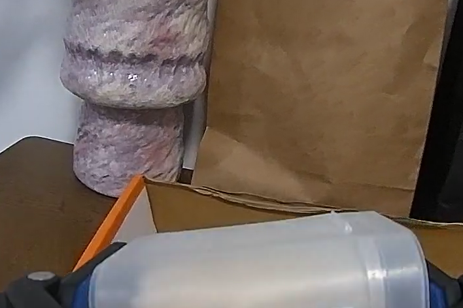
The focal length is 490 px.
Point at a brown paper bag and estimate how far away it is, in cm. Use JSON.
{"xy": [322, 61], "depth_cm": 41.9}
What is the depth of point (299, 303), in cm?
9.4
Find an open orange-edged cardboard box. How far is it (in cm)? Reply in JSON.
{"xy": [127, 211], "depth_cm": 30.4}
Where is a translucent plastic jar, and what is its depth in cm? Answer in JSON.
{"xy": [257, 283], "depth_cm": 9.7}
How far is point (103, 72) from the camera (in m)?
0.384
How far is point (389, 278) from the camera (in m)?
0.097
